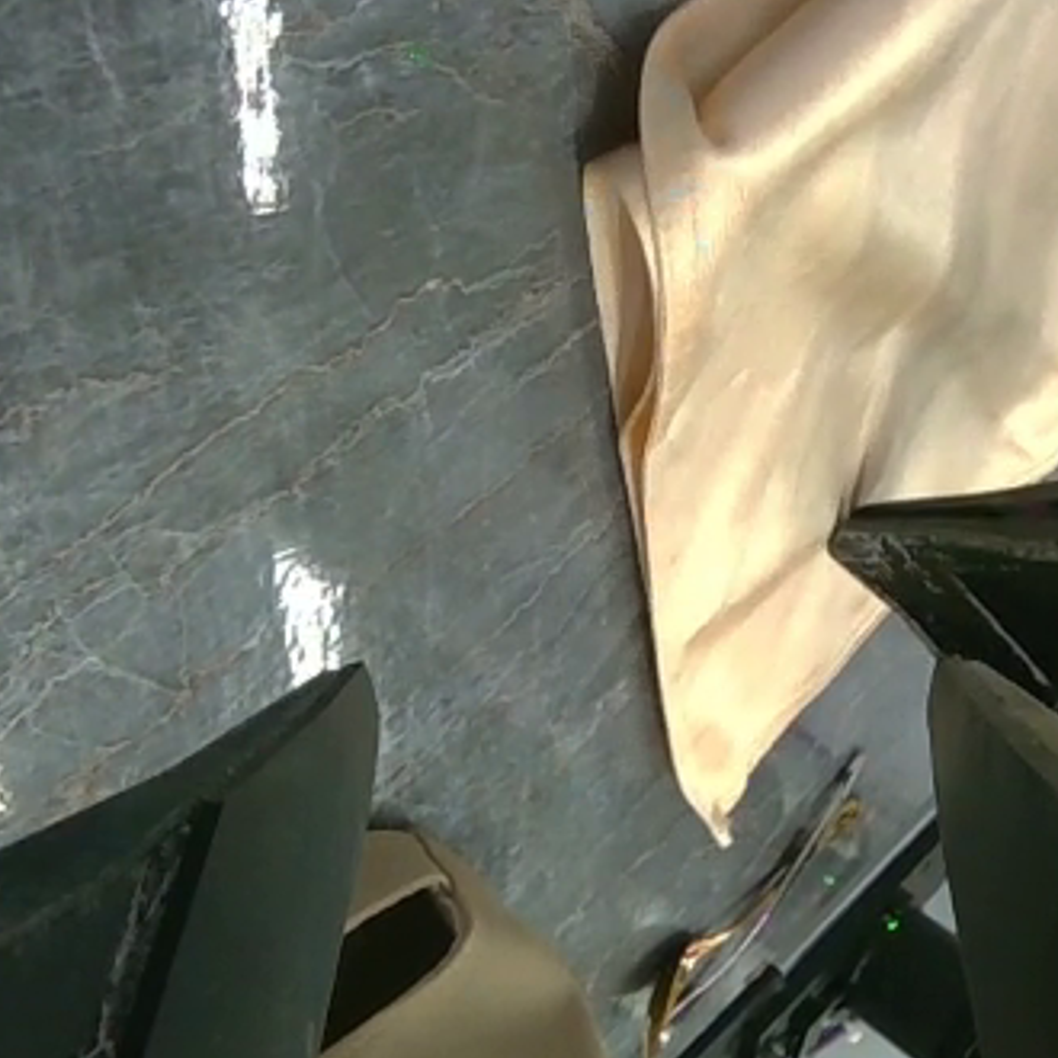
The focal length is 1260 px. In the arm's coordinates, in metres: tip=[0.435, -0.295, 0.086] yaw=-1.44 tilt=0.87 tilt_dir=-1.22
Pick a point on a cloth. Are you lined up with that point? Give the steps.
Cloth: pixel (876, 216)
Going straight down, the gripper lands at: (270, 442)
Gap right in the image: about 0.158 m
Gap up in the image: about -0.023 m, ignoring height (the point only appears above the landing spot because of the viewpoint)
Image right, in the arm's axes = (cos(yaw), sin(yaw)) = (cos(-1.44), sin(-1.44)) = (0.130, -0.991)
Image up, in the arm's axes = (-sin(yaw), cos(yaw)) = (0.991, 0.130)
Move = gap right * image right + gap up * image up = 0.158 * (0.130, -0.991) + (-0.023) * (0.991, 0.130) = (-0.002, -0.160) m
Goal = tip + move = (0.435, -0.295) + (-0.002, -0.160) = (0.433, -0.455) m
Length of the move = sqrt((-0.002)^2 + (-0.160)^2) = 0.160 m
Lined up (within 0.02 m)? 0.160 >= 0.02, so no
